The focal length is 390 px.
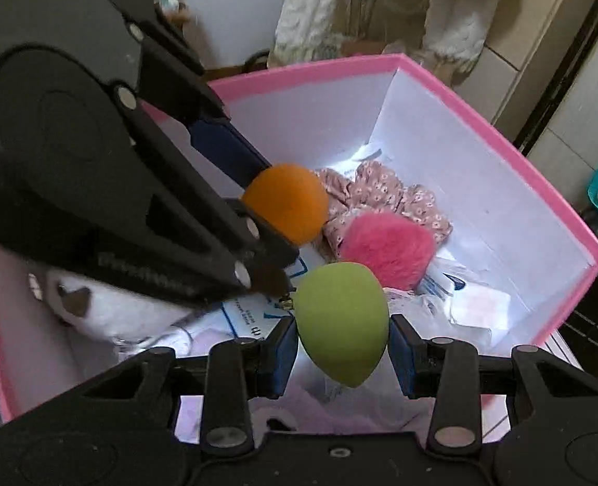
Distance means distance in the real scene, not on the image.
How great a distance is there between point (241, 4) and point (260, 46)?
8.13 inches

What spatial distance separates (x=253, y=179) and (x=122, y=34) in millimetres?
97

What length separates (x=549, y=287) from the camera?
205 millimetres

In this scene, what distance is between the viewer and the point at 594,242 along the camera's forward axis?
174 mm

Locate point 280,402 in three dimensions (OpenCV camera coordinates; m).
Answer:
(-0.010, 0.075, 0.173)

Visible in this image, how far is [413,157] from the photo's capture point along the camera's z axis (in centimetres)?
27.8

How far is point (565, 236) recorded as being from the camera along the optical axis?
0.19m

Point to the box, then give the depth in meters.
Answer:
(544,185), 0.194 meters

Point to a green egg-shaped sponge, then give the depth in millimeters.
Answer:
[343,321], 142 millimeters

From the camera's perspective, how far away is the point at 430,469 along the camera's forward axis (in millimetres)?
49

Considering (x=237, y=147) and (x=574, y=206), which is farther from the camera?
(x=574, y=206)

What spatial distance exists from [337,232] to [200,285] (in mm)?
158

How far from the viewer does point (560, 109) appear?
689 millimetres

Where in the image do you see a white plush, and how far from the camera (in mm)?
(105,303), 172 mm

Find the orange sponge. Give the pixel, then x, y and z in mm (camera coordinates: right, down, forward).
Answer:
(287, 202), at (-5, -17, 168)

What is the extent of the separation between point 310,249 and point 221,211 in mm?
143

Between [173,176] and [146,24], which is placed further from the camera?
[146,24]

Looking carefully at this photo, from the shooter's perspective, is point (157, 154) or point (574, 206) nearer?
point (157, 154)

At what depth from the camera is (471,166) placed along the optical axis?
0.23m

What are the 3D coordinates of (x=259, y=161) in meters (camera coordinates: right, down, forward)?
(-0.018, -0.037, 0.176)

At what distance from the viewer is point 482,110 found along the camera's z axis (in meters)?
0.99
